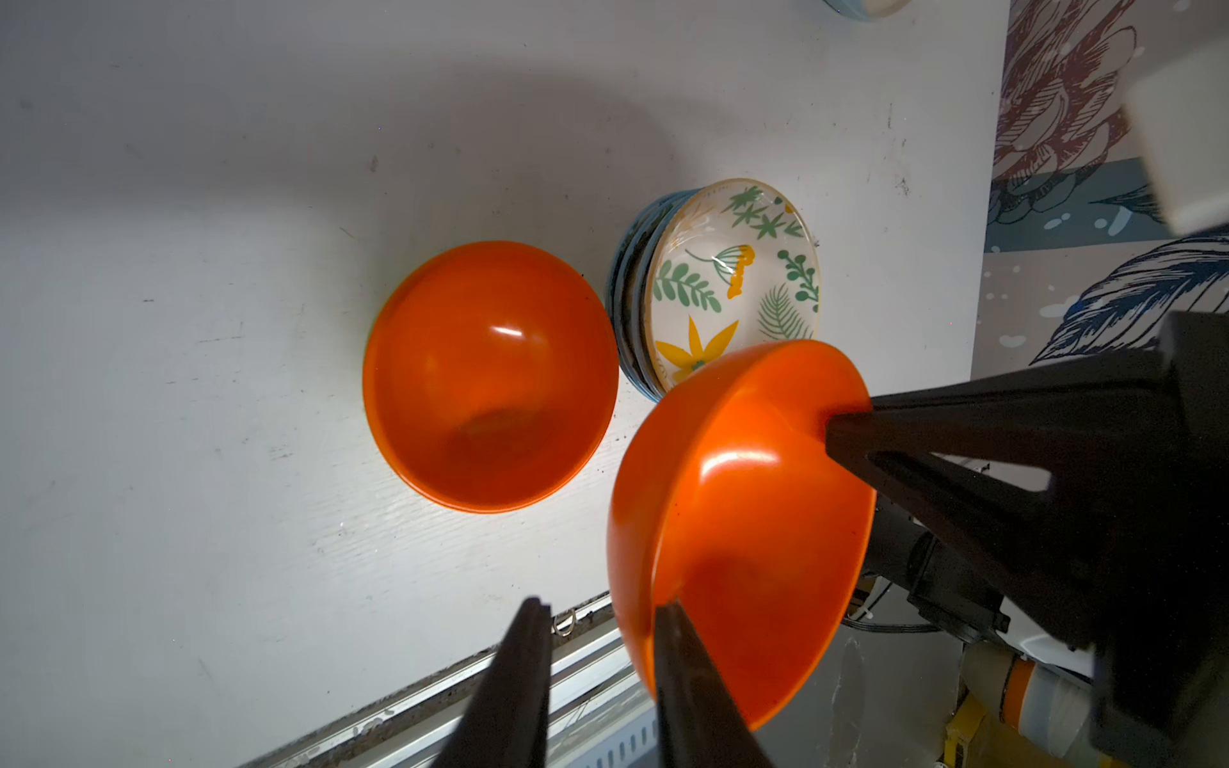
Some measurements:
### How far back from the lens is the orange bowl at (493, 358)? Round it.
roughly 23 centimetres

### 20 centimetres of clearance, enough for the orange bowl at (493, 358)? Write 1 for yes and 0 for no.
1

